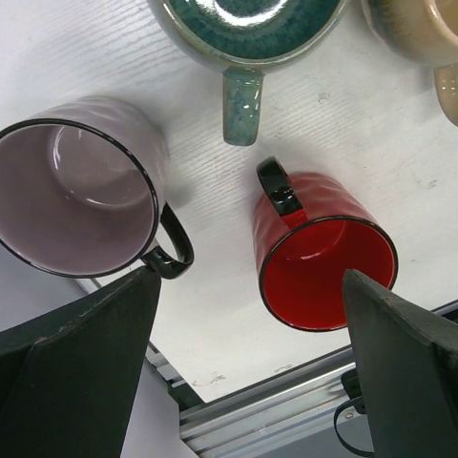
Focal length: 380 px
[request] Looking at this photo, which side of the tan mug seen at 450,35 holds the red mug seen at 336,239, left or right?
1) right 2) left
[reply] 2
[request] If a robot told to pick up whichever of the tan mug seen at 450,35 or the red mug seen at 336,239 is on the right grabbed the wrong one, which did it grab?
1) the red mug 2) the tan mug
[reply] 1
[request] Moving the red mug seen at 336,239 and the tan mug seen at 450,35 only sideways so that one eclipses the other as seen from the camera, which gets eclipsed, the tan mug seen at 450,35 or the red mug seen at 336,239?
1) the tan mug 2) the red mug
[reply] 2
[request] Would it be a mistake to describe the green mug seen at 242,38 as being to the right of the mauve mug seen at 69,180 in this photo?
1) yes 2) no
[reply] 2
[request] Treating the image as a 2D array with row 0 at the bottom, is the mauve mug seen at 69,180 in a lower-numbered row than the tan mug seen at 450,35?
1) yes 2) no
[reply] 1
[request] A helper must lay a rope straight from the camera to one object. Which requires the shortest rope, the tan mug seen at 450,35 or the red mug seen at 336,239?
1) the red mug 2) the tan mug
[reply] 2
